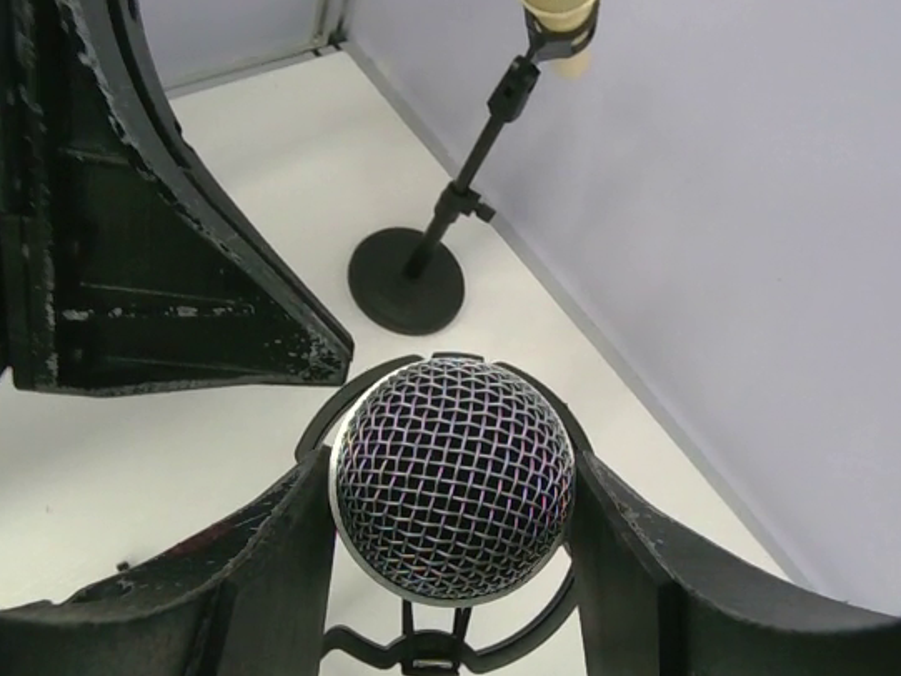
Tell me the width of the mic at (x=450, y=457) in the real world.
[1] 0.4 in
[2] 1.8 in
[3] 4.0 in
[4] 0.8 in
2
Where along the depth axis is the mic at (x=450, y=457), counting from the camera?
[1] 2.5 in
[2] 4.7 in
2
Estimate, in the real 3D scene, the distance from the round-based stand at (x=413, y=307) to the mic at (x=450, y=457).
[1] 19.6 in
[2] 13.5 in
1
